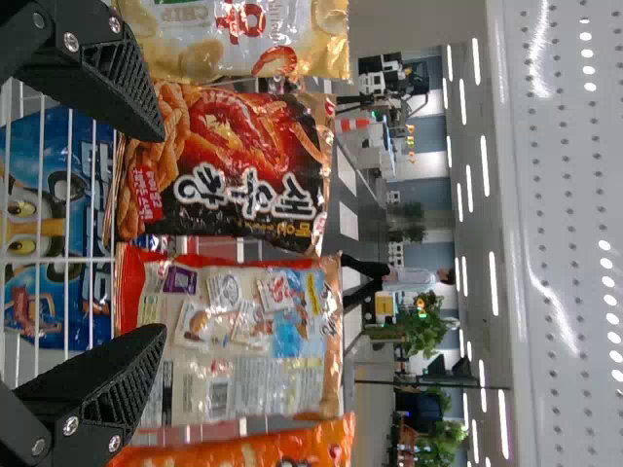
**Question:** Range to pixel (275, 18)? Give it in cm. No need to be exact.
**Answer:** 38 centimeters.

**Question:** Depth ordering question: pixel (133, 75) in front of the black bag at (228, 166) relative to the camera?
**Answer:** Yes.

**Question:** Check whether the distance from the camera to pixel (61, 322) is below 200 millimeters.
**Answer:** No.

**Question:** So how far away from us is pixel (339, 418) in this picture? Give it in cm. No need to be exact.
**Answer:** 38 centimeters.

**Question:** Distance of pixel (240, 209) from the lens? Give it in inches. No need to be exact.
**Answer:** 14 inches.

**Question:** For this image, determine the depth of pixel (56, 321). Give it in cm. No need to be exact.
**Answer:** 38 centimeters.

